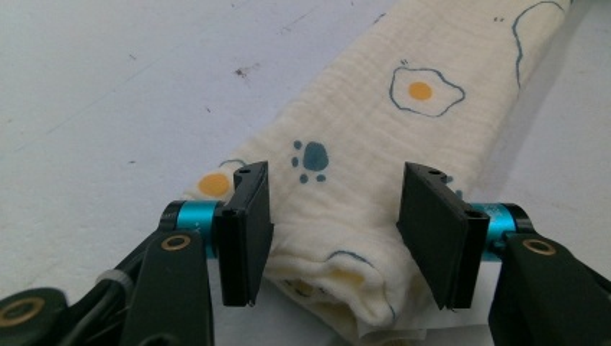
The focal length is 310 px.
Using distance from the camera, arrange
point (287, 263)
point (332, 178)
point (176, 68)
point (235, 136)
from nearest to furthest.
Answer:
point (287, 263), point (332, 178), point (235, 136), point (176, 68)

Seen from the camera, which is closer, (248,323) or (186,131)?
(248,323)

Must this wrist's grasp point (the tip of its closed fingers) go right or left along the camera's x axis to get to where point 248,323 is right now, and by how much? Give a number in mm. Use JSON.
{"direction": "left", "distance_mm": 28}

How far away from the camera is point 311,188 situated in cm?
10.5

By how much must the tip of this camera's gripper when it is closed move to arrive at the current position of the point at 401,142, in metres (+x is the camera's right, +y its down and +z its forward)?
(0.028, -0.020, 0.010)

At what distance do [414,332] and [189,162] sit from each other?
0.10 m

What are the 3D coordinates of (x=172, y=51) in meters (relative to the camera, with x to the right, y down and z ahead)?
(-0.070, -0.064, 0.164)

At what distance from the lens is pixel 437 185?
0.271 feet

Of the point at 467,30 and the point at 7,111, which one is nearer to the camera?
the point at 7,111

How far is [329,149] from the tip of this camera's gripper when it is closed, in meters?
0.02

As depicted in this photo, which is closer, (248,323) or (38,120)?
(248,323)

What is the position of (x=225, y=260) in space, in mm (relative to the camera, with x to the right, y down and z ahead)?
(-18, 20, 71)

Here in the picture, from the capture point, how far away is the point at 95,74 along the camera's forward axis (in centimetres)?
15.4

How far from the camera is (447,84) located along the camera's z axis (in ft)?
0.48

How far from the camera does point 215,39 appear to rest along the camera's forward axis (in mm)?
169

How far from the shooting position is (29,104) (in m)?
0.14

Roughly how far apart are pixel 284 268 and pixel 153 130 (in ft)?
0.30

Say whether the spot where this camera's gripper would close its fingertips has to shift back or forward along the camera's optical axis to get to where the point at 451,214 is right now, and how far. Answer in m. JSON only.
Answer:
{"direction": "back", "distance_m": 0.042}

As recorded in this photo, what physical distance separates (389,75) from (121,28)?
0.15m

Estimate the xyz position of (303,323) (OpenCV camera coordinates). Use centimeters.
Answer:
(-0.1, 4.4, 9.0)

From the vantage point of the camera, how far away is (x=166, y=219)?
0.08 m

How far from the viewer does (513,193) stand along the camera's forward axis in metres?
0.12

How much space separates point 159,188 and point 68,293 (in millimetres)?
44

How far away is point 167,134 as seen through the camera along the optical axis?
13.6 cm

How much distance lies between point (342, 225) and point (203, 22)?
0.15m

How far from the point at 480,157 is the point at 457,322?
63mm

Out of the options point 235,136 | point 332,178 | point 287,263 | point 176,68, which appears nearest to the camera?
point 287,263
